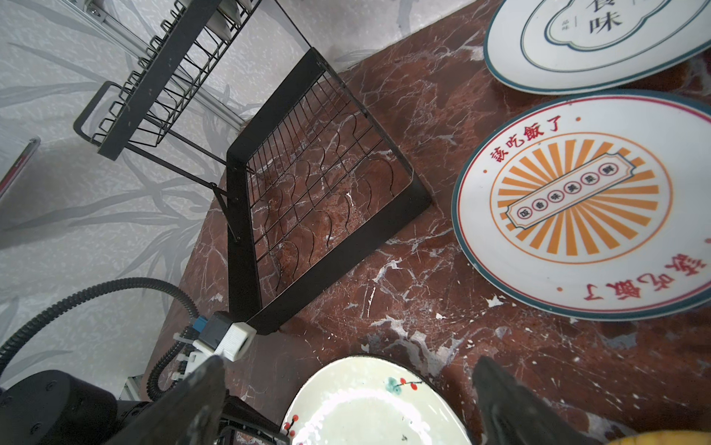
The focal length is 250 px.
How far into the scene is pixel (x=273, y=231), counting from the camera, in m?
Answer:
It's about 0.465 m away.
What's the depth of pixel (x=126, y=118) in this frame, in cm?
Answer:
Close to 27.7 cm.
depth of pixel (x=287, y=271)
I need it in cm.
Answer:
Roughly 40.3 cm.
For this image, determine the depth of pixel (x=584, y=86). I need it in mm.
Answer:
Its depth is about 217 mm.
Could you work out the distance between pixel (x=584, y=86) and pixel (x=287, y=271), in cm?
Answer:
About 39.9 cm, straight-line.
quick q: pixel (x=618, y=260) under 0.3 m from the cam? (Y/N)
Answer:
Y
